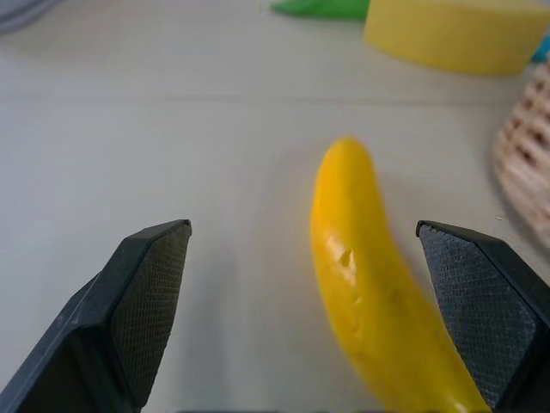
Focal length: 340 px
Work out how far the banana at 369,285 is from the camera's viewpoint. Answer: 11.5 centimetres.
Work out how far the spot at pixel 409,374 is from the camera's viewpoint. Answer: 10.0 centimetres.
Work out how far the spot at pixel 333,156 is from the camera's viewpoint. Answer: 16.8 centimetres.
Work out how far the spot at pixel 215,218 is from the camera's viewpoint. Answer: 16.6 centimetres.
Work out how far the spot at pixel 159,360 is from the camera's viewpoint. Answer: 7.8 centimetres.
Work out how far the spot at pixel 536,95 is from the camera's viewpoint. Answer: 15.6 centimetres.
